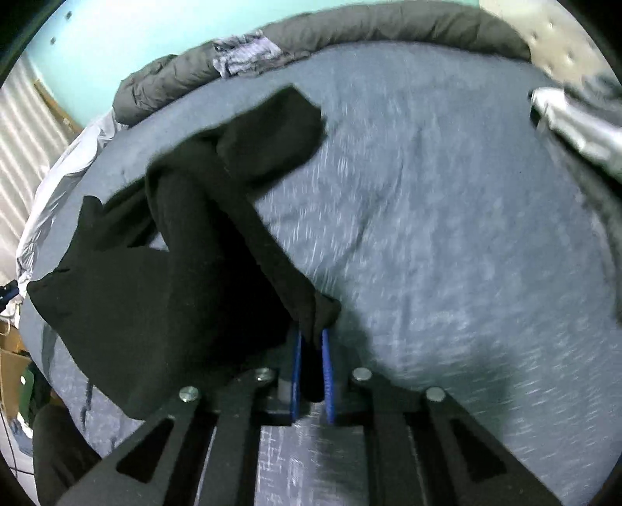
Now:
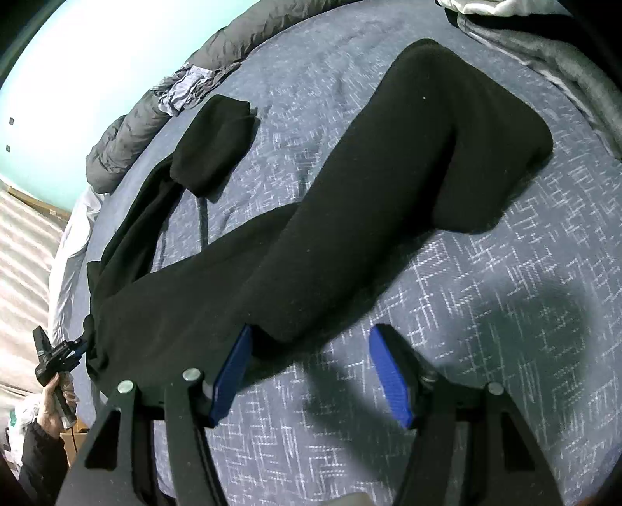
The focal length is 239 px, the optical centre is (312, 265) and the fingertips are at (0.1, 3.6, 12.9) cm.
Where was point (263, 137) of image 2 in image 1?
[327, 156]
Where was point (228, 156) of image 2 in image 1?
[288, 159]
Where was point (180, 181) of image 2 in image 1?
[228, 164]
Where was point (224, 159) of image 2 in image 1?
[283, 161]
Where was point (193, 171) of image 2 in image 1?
[245, 159]
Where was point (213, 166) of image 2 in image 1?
[270, 164]
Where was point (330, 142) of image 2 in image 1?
[399, 200]
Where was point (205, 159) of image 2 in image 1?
[262, 152]
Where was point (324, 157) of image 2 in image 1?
[388, 214]
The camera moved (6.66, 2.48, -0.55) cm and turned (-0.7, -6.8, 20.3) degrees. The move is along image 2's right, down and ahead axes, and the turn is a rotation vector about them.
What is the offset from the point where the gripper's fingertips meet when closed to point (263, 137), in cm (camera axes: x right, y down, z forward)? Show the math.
In image 1: (327, 156)
Lens distortion: too large to triangulate
Estimated depth ≈ 27.8 cm
Right of the camera ≈ -6.5 cm
Down from the camera ≈ -16.8 cm
From the fingertips = (right, down, depth) − fingertips = (-6.5, -16.8, 27.8) − (0.1, 3.6, 12.9) = (-6.6, -20.4, 14.9) cm
If I closed now, would that point be between the fingertips? no
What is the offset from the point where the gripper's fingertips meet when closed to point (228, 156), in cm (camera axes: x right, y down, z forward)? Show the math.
In image 1: (288, 159)
Lens distortion: too large to triangulate
Estimated depth ≈ 26.6 cm
Right of the camera ≈ -10.6 cm
Down from the camera ≈ -13.8 cm
From the fingertips = (right, down, depth) − fingertips = (-10.6, -13.8, 26.6) − (0.1, 3.6, 12.9) = (-10.7, -17.4, 13.7) cm
If I closed now, would that point be between the fingertips? no
